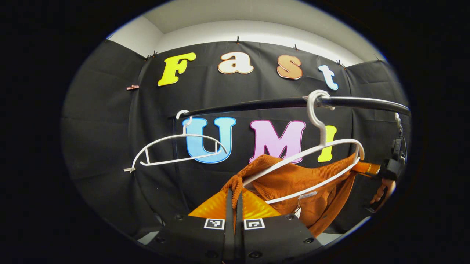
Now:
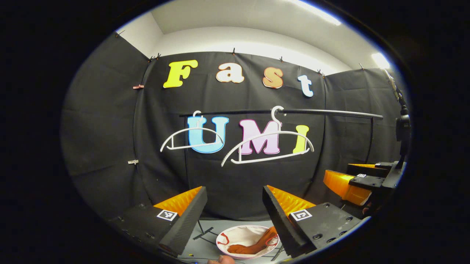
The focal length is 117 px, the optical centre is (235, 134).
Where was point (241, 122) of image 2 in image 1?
[253, 124]
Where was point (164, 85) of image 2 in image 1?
[159, 83]
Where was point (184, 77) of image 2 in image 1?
[180, 71]
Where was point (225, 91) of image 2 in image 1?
[230, 84]
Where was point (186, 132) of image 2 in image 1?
[184, 137]
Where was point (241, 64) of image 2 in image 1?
[248, 52]
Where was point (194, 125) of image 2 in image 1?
[192, 128]
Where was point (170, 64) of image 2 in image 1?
[166, 60]
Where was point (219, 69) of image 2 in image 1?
[222, 59]
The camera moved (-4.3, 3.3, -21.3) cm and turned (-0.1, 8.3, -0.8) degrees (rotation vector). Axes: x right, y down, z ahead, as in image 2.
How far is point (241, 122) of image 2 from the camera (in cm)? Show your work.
Same point in image 1: (253, 124)
Lens distortion: small
With the camera's turn undone = (253, 124) rotated by (0.1, -8.3, 0.8) degrees = (236, 124)
Disparity in x = 236 - 241 = -5 px, too small to triangulate
Estimated depth ≈ 87.0 cm
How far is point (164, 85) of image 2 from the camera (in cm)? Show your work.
Same point in image 1: (159, 83)
Lens distortion: too large to triangulate
Estimated depth ≈ 78.6 cm
